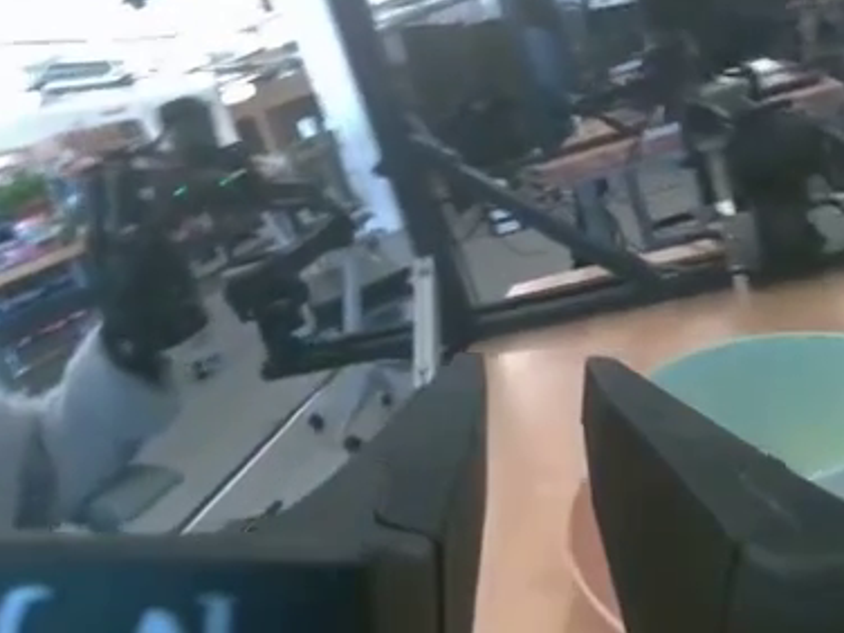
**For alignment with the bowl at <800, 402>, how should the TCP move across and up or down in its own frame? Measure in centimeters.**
17.0 right and 13.7 down

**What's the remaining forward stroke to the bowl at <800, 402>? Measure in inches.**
9.8

